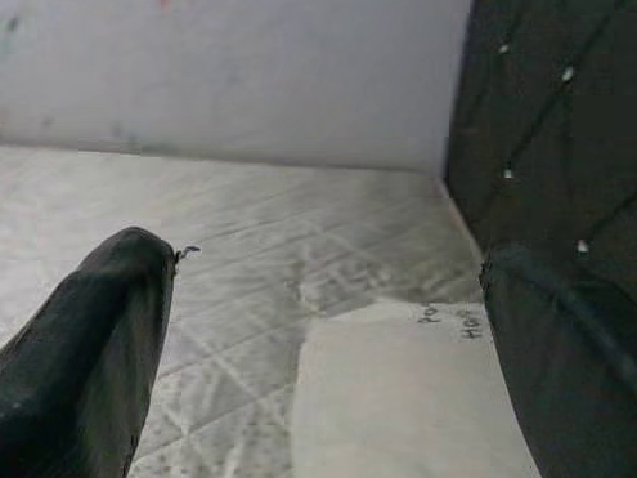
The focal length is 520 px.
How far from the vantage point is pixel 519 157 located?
84.1 centimetres

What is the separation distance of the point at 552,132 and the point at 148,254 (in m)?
0.751

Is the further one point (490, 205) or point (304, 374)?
point (490, 205)

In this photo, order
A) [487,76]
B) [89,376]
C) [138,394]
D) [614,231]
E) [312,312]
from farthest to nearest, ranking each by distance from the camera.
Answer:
[487,76] > [312,312] > [614,231] > [138,394] > [89,376]

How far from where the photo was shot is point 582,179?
2.131 ft

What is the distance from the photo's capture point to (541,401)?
8.4cm

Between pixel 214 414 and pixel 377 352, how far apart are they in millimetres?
215

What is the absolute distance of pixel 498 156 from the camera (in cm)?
92.9

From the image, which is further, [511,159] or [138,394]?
[511,159]

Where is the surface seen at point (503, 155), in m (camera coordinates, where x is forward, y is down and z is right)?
(0.903, -0.142, 0.313)

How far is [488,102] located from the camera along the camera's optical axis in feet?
3.284

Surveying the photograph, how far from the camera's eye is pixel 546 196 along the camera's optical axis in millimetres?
741

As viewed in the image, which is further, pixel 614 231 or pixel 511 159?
pixel 511 159

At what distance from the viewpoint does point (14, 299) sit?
0.766 metres

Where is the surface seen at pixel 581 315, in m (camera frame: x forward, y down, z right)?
(0.074, 0.010, 0.036)

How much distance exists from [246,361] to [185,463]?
0.168 m

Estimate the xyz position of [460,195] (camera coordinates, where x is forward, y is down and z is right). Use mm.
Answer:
(1135, -94, 301)

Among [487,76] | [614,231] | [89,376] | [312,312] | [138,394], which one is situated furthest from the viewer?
[487,76]

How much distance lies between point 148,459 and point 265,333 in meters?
0.247

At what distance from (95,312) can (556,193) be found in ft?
2.413

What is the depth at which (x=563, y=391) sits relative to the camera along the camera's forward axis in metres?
0.077

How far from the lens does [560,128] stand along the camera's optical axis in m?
0.714
